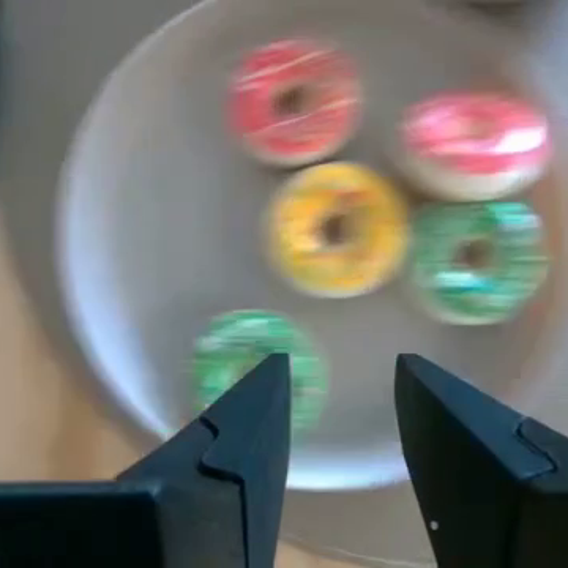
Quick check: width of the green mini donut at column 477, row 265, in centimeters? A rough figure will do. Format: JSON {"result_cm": 5}
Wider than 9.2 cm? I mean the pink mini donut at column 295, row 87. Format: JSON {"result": false}
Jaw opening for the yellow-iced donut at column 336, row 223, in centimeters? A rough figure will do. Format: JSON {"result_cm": 5}
